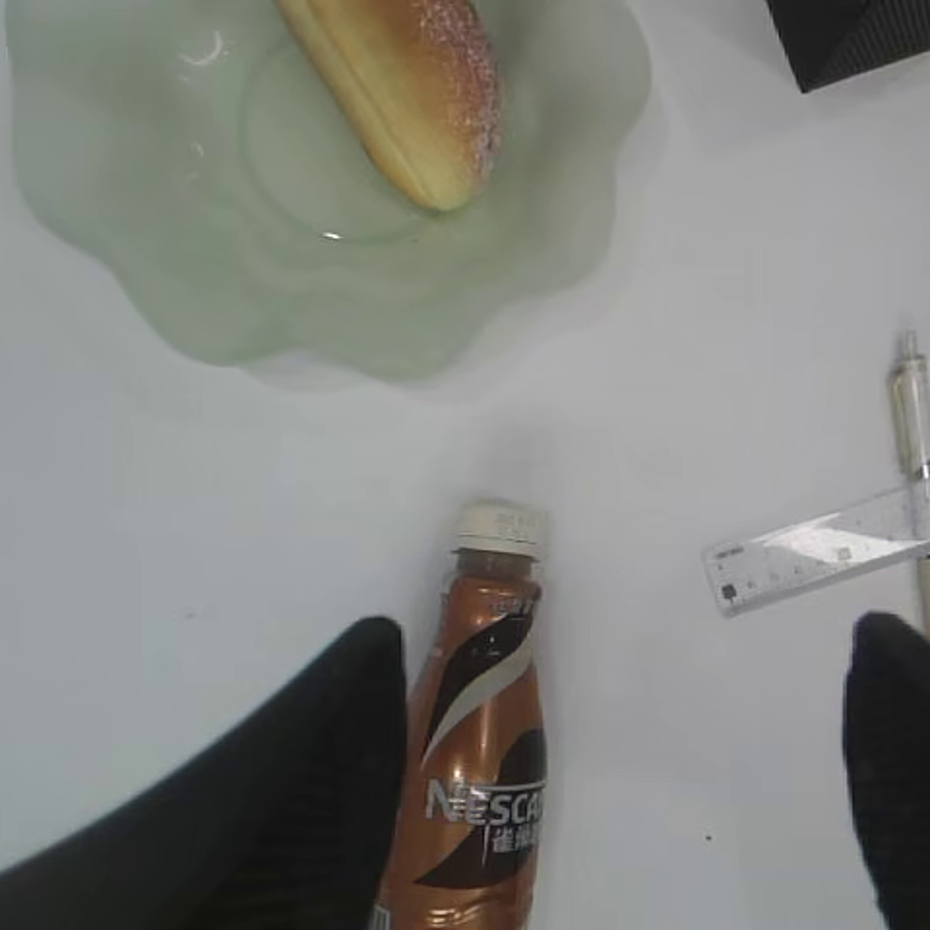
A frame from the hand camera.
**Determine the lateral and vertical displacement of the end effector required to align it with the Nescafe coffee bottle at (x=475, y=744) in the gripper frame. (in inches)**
left by 1.9 in; down by 5.7 in

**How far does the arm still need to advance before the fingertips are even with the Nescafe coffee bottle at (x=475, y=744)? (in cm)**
16.5 cm

